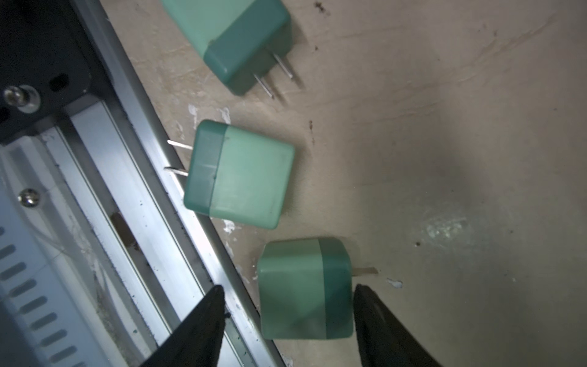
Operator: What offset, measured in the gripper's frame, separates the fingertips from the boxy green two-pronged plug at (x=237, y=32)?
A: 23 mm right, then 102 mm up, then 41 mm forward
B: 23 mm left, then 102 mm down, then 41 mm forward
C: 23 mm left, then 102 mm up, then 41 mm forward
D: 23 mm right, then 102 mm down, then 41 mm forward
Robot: C
